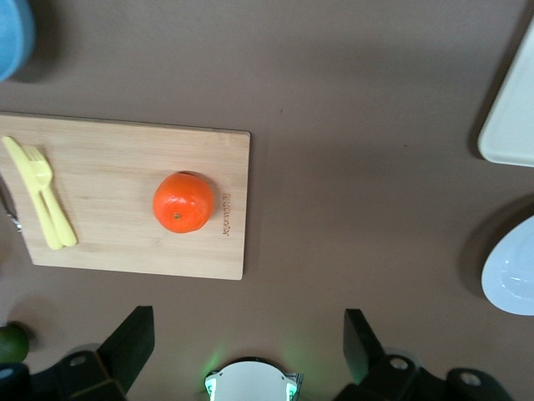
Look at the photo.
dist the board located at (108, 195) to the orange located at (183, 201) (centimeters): 13.4
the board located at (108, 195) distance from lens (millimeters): 443
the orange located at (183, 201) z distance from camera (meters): 0.385
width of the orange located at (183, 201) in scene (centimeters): 7.5
